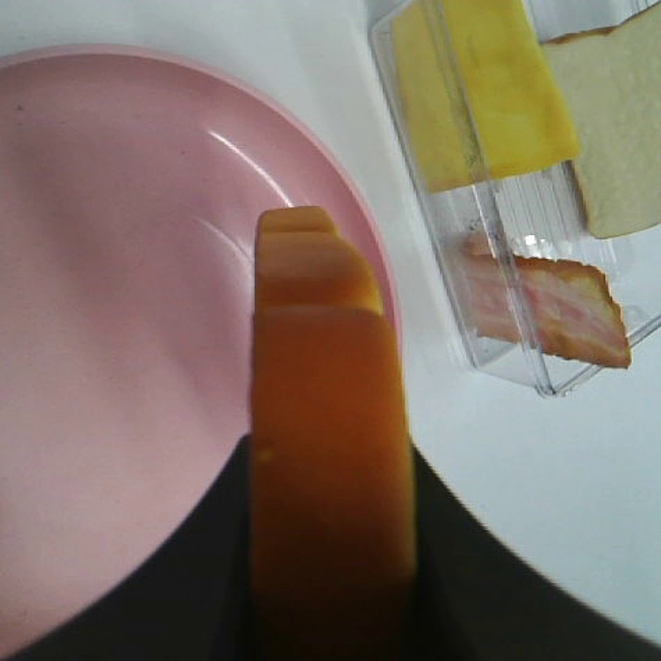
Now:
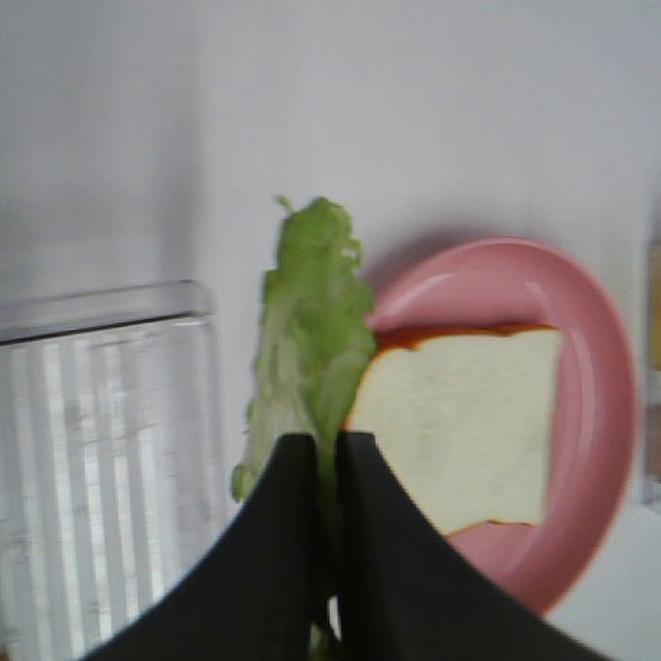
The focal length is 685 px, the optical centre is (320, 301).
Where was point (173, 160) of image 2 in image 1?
out of view
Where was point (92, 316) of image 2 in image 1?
out of view
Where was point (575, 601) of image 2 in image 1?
hidden
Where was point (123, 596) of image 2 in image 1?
out of view
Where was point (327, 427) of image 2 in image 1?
moved
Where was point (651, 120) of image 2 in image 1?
out of view
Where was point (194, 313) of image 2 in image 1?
out of view
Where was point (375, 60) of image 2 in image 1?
out of view
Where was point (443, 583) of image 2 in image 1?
on the gripper
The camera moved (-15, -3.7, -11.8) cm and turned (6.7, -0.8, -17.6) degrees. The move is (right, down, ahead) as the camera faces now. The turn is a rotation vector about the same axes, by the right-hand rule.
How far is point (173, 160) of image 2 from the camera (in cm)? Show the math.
In image 1: out of view, so can't triangulate
Depth by eye ≈ 28.9 cm
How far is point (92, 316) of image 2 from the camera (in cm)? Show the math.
In image 1: out of view, so can't triangulate
Depth by eye ≈ 27.6 cm
